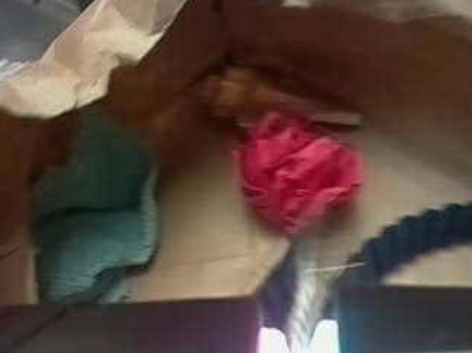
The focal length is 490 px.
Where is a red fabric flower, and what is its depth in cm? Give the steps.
Location: (298, 173)
Opposite edges: (253, 128), (330, 205)
Size in pixels = √((330 - 253)² + (205 - 128)²) = 109 px
True size ≈ 4.5 cm
Distance from the camera = focal length × true size / size in pixels = 490 × 4.5 / 109 = 20.2 cm
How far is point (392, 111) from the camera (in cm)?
24.3
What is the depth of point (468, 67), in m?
0.20
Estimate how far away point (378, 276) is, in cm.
21.5
